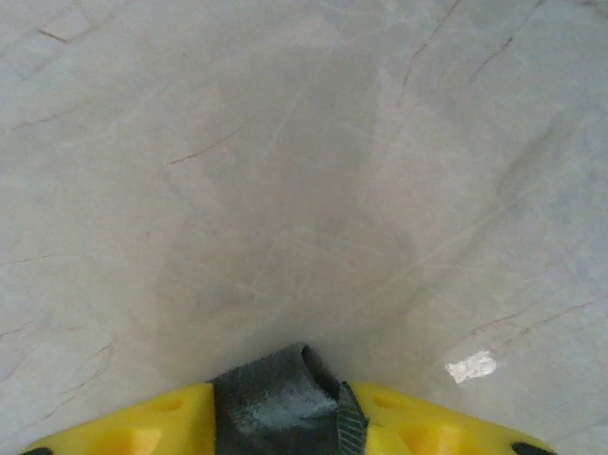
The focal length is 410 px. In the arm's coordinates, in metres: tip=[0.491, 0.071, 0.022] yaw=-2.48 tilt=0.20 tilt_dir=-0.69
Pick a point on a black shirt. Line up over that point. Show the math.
Black shirt: pixel (276, 415)
Where the gripper would land: (277, 403)
Offset right in the image ≈ 0.000 m
Offset up in the image ≈ 0.000 m
Image right, in the arm's axes = (cos(yaw), sin(yaw)) = (cos(-2.48), sin(-2.48)) = (-0.789, -0.614)
Image up, in the arm's axes = (-sin(yaw), cos(yaw)) = (0.614, -0.789)
Move = offset right × image right + offset up × image up = 0.000 × (-0.789, -0.614) + 0.000 × (0.614, -0.789) = (0.000, 0.000) m
Goal = tip + move = (0.491, 0.071) + (0.000, 0.000) = (0.491, 0.071) m
Length of the move = √(0.000² + 0.000²) = 0.000 m
Already lined up (within 0.02 m)? 0.000 < 0.02, so yes
